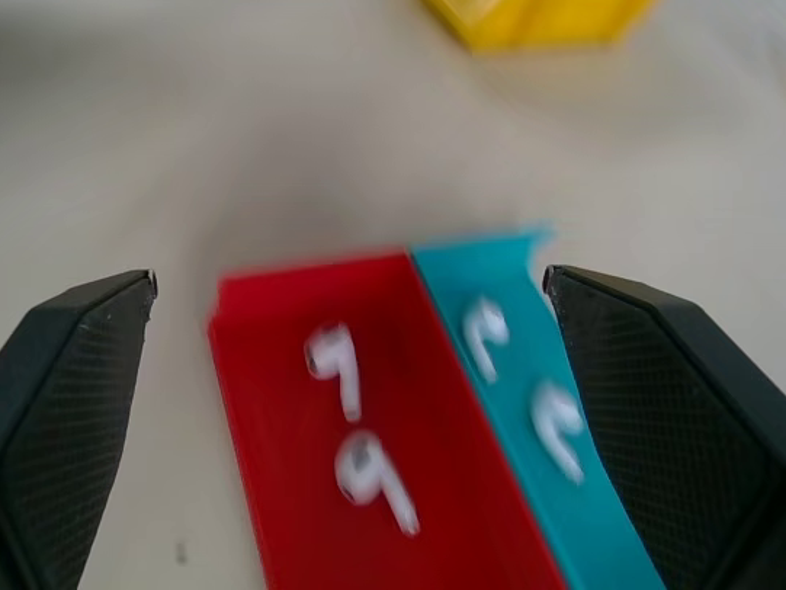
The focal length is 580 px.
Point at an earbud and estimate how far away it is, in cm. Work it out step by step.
Location: (366, 473)
Edge pixels: (351, 501), (398, 476)
Apparent size = sqrt((398 - 351)^2 + (501 - 476)^2) = 53 px
Actual size: about 1.7 cm
Depth = focal length * actual size / apparent size = 580 * 1.7 / 53 = 18.6 cm
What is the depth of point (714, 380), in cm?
6.3
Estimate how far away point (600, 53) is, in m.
0.42
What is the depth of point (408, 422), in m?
0.21
